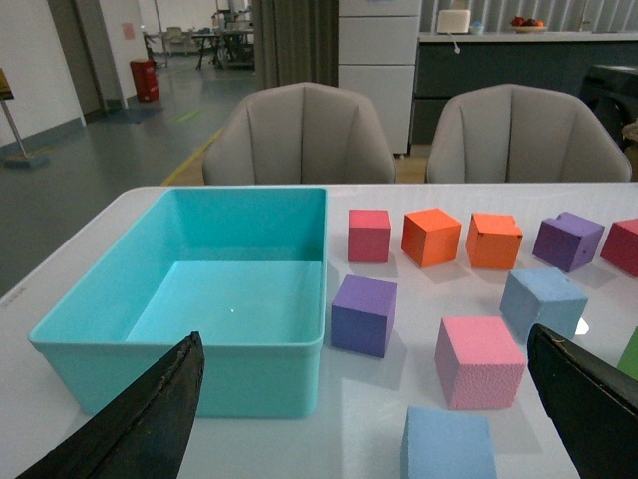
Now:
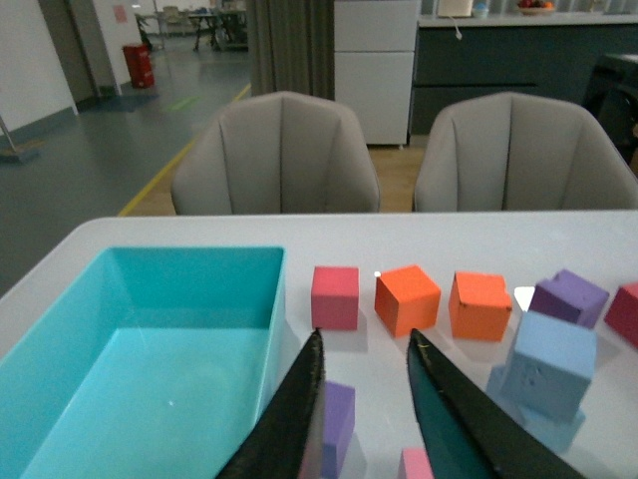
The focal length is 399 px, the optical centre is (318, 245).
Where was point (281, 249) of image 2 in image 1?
[324, 190]
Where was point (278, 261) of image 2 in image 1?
[322, 200]
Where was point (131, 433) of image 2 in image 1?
[202, 330]
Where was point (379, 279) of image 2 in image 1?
[406, 217]
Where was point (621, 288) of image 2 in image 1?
[615, 224]
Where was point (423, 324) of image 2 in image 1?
[444, 257]
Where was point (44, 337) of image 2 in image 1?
[130, 247]
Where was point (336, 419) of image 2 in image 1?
[385, 299]
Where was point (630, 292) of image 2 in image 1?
[623, 226]
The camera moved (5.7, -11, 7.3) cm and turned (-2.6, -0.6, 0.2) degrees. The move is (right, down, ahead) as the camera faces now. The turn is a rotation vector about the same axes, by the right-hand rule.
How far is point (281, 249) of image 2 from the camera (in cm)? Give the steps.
Same point in image 1: (324, 190)
Lens distortion: small
Without the rotation = (324, 190) rotated by (2.6, 0.6, -0.2) degrees = (328, 171)
Parallax in y = 171 - 249 = -78 px
Pixels from centre = 171 - 245 = -74 px
Depth = (focal length * move down - pixels from centre * move ahead) / parallax = (399 * (-11) - (-74) * 7.3) / (-78) = (-4389 - (-540.2)) / (-78) = -3848.8 / (-78) = 49.3 cm
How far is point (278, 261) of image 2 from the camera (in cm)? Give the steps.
Same point in image 1: (322, 200)
Lens distortion: small
Without the rotation = (322, 200) rotated by (2.6, 0.6, -0.2) degrees = (326, 182)
Parallax in y = 182 - 261 = -79 px
Pixels from centre = 182 - 245 = -63 px
Depth = (focal length * move down - pixels from centre * move ahead) / parallax = (399 * (-11) - (-63) * 7.3) / (-79) = (-4389 - (-459.9)) / (-79) = -3929.1 / (-79) = 49.7 cm
